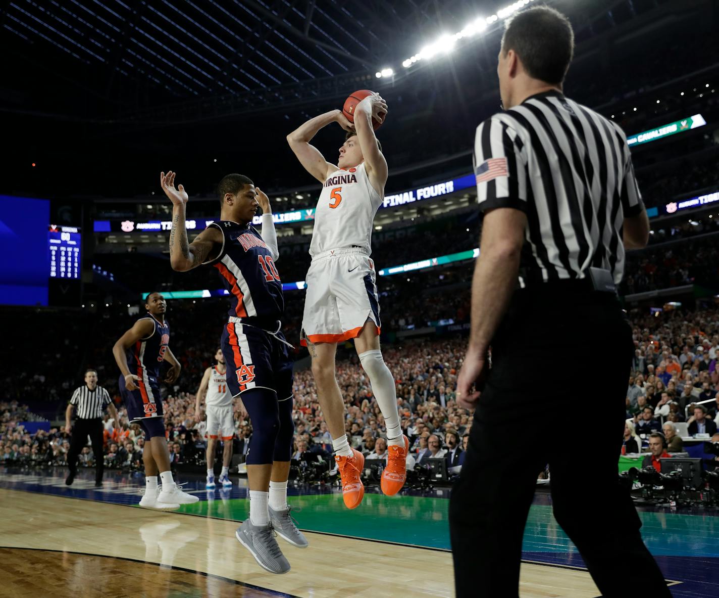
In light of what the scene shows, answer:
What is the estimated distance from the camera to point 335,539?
560 centimetres

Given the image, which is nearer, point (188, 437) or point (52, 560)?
point (52, 560)

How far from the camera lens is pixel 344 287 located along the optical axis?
4.06m

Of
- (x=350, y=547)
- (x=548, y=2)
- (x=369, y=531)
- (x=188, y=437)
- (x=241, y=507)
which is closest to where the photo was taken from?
(x=350, y=547)

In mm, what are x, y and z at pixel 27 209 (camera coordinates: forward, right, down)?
(21656, -11169, -3019)

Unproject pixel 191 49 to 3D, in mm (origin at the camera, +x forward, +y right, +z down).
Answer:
(28812, -7526, -11125)

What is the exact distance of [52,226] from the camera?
864 inches

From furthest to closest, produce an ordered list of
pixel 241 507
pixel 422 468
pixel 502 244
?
pixel 422 468 > pixel 241 507 > pixel 502 244

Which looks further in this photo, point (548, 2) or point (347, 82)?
point (347, 82)

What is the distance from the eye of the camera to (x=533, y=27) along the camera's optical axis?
1.99 m

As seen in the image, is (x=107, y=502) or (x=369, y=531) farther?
(x=107, y=502)

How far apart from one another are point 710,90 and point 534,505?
24.5 metres

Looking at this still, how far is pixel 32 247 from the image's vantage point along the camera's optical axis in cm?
2155

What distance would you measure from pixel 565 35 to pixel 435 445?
30.3 ft

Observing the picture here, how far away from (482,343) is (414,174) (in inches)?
1422

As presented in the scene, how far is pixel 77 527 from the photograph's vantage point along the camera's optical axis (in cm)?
639

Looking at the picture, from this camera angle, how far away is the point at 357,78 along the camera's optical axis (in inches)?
1149

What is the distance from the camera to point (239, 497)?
9.43 metres

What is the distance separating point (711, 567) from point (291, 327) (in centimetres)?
2956

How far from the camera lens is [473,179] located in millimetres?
28797

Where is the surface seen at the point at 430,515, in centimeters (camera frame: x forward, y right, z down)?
(732, 81, 246)

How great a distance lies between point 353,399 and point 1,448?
508 inches

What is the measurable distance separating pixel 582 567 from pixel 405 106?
1437 inches
